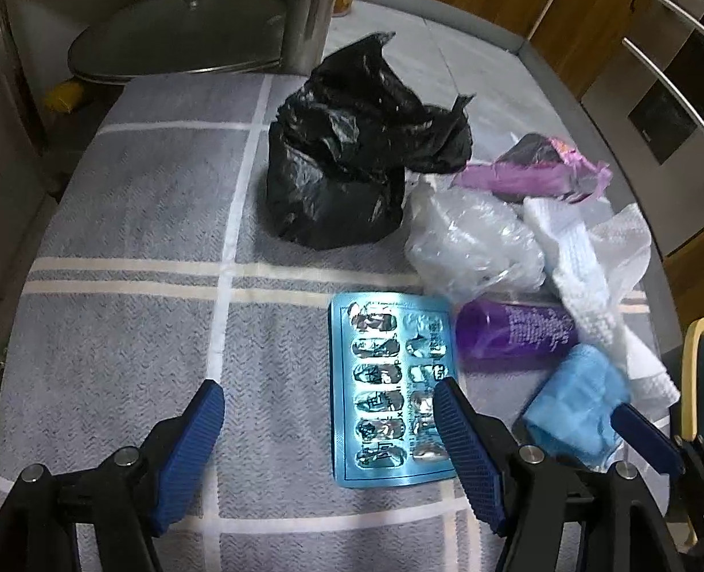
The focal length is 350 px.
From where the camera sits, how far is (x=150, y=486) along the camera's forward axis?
0.203 feet

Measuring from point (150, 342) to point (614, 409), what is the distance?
0.863 ft

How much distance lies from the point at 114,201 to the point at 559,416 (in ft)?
0.94

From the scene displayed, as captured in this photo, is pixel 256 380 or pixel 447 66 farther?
pixel 447 66

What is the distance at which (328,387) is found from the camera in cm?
16.3

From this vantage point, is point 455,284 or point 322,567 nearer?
point 322,567

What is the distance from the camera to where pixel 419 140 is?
0.466 feet

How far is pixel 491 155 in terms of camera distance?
28.9 centimetres

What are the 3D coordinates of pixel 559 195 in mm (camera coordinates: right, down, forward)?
(140, -61, 202)

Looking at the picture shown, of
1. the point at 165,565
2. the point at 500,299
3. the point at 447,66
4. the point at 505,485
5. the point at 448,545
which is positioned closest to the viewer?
the point at 505,485

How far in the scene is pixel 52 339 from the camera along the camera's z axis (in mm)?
131

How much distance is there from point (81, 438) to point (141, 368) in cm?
4.9

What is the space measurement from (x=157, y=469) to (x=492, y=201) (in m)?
0.18

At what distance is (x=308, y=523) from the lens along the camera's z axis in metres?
0.13

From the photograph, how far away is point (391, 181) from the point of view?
0.18m

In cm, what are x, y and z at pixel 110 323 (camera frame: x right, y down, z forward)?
(-11.9, 1.8, 14.5)

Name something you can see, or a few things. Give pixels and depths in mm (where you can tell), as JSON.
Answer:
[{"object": "grey checked cloth", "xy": [129, 265], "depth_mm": 161}, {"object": "black bag", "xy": [347, 167], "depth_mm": 163}, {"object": "blue pill blister", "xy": [386, 385], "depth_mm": 167}, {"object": "pan lid", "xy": [180, 42], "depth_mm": 272}, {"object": "pink wrapper", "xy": [542, 173], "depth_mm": 200}, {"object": "clear plastic bag", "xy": [473, 242]}]

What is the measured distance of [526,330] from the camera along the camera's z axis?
0.575 feet
